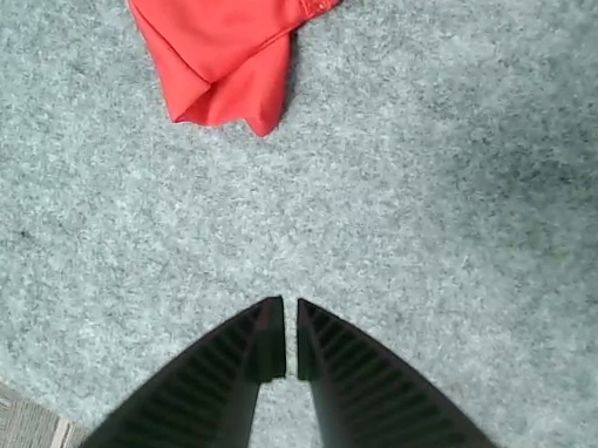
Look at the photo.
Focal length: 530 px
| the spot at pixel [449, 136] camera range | 19.9 cm |
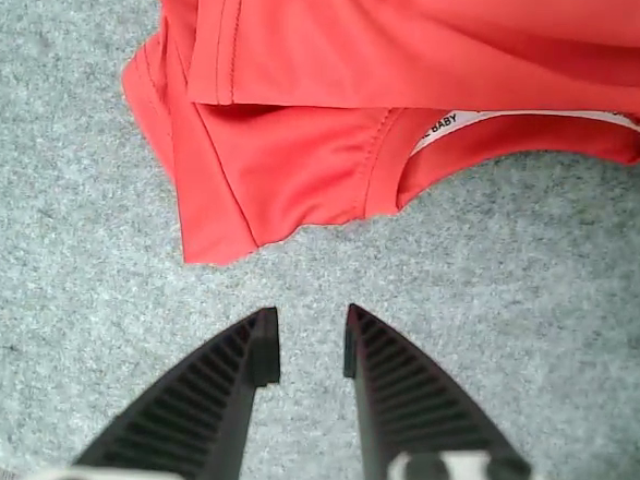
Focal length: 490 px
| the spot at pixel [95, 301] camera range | 26.4 cm |
